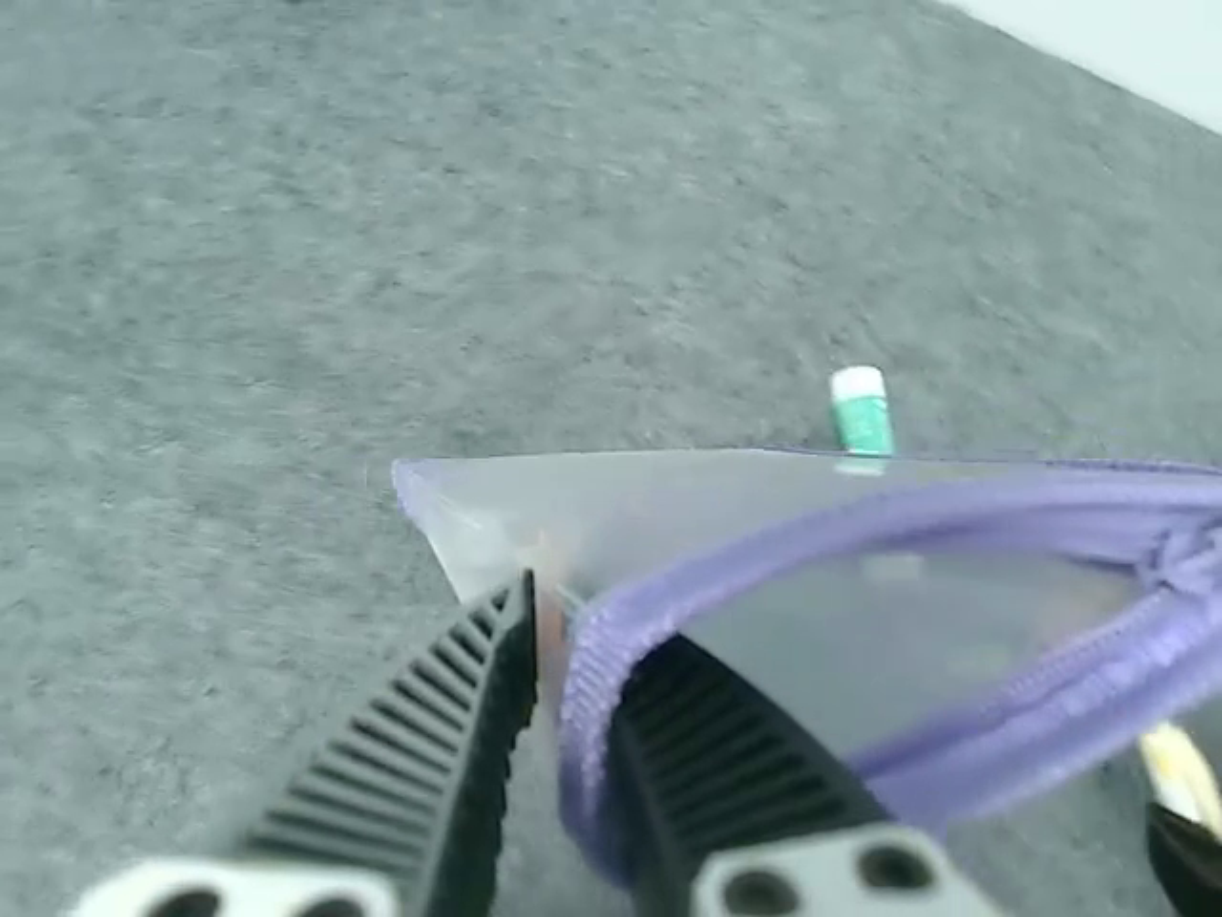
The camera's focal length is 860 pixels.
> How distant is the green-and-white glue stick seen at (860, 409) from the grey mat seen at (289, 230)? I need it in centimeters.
23.2
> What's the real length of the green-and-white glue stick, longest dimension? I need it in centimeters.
3.6
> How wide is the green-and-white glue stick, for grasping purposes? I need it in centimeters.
2.1
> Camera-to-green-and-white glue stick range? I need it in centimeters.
33.3
